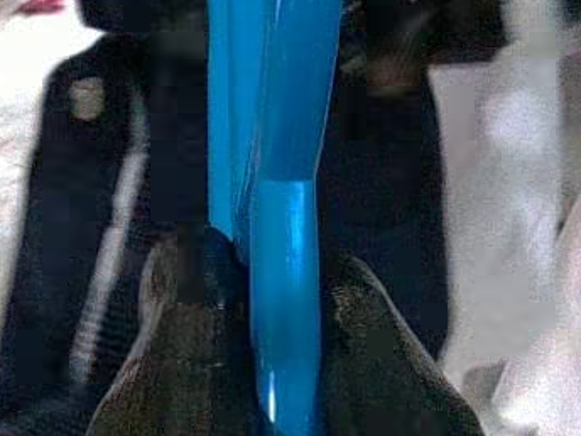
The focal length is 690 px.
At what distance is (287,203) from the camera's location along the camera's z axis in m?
0.070

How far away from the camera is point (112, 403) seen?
0.204ft

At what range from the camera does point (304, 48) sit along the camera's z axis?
0.065 metres

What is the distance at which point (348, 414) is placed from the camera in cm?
6.1

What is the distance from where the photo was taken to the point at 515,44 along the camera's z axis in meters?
0.226

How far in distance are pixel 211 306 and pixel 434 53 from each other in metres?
0.179

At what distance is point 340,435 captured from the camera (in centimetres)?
6.0

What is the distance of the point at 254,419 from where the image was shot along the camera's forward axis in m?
0.062

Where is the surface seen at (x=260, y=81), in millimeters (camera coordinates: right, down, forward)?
(-3, -14, 69)

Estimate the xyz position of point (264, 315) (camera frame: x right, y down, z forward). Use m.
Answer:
(-0.003, 0.010, 0.068)

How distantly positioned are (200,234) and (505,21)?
6.60 inches

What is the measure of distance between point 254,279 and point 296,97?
0.062 ft

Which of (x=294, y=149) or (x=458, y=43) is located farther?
(x=458, y=43)

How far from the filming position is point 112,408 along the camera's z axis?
0.062 meters

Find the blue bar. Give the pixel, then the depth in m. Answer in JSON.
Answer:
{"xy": [282, 152], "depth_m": 0.069}

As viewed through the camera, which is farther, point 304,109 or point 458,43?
point 458,43
